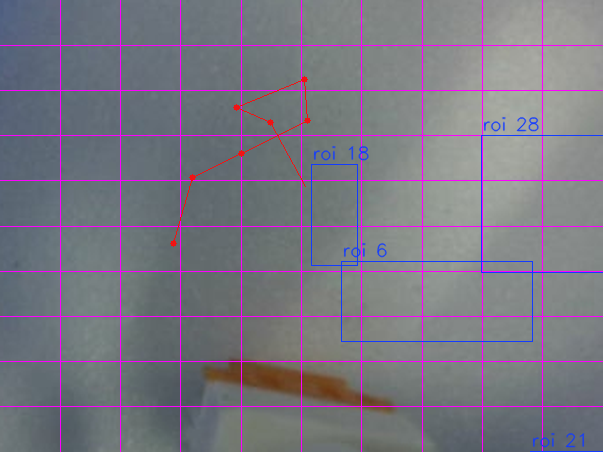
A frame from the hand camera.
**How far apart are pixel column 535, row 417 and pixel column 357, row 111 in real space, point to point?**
90 millimetres

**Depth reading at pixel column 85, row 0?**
181 millimetres

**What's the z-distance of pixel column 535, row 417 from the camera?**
214 millimetres

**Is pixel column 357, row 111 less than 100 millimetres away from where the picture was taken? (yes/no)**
no

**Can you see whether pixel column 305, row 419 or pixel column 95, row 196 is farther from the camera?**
pixel column 95, row 196

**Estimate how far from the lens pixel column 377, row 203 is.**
199 millimetres

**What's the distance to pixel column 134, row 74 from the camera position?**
185 millimetres

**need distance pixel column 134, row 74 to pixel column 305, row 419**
86 millimetres

